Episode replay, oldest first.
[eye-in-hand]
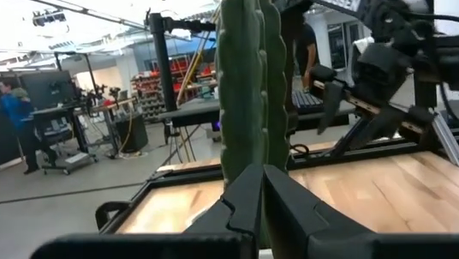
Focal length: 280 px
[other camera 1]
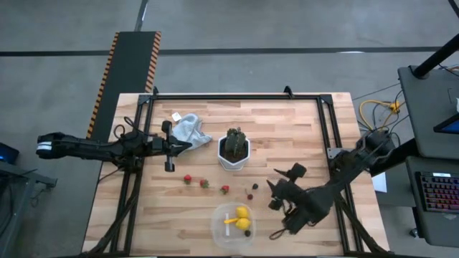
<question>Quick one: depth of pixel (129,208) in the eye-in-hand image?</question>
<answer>67.8 centimeters.</answer>
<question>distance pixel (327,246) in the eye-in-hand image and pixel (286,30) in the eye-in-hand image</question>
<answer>59.8 centimeters.</answer>
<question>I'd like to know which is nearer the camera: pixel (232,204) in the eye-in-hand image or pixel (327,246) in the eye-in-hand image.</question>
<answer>Pixel (327,246) in the eye-in-hand image.</answer>
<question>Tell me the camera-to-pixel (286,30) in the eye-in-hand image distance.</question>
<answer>58.9 centimeters.</answer>
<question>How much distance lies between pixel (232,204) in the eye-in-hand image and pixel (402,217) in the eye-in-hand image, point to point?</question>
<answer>50.3 centimeters.</answer>
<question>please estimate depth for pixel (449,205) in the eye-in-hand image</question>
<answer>46.2 centimeters.</answer>
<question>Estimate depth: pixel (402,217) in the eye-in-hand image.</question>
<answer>46.0 centimeters.</answer>
